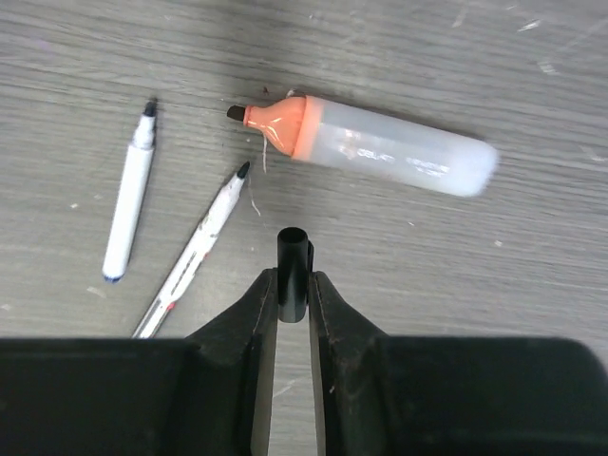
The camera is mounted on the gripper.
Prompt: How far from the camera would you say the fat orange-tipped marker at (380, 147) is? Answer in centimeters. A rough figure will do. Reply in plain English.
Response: Roughly 14 centimetres from the viewpoint.

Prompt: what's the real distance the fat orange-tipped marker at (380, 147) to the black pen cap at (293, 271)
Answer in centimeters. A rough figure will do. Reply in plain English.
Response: 6 centimetres or so.

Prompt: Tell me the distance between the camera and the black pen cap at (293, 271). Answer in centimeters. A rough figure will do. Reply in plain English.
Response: Somewhere near 14 centimetres.

